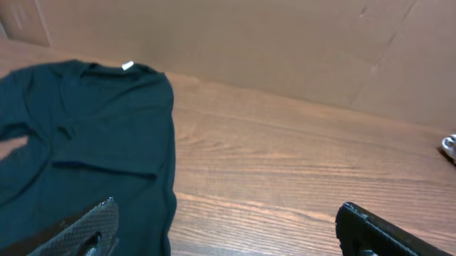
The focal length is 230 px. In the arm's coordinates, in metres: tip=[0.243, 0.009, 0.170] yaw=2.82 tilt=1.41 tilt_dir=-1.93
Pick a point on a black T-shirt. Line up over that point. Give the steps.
Black T-shirt: at (89, 109)
Where the gripper would land: below the image
Error right in the image ≈ -0.208 m
Error up in the image ≈ 0.282 m
Image right, in the arm's axes = (cos(yaw), sin(yaw)) = (cos(2.82), sin(2.82)) = (-0.949, 0.316)
Image up, in the arm's axes = (-sin(yaw), cos(yaw)) = (-0.316, -0.949)
Move = error right · image right + error up · image up = -0.208 · (-0.949, 0.316) + 0.282 · (-0.316, -0.949) = (0.108, -0.333) m
Target = tip + move = (0.243, 0.009) + (0.108, -0.333) = (0.351, -0.324) m
Length of the move = √(0.108² + (-0.333)²) = 0.350 m
Already lined up (within 0.02 m)? 0.350 ≥ 0.02, so no
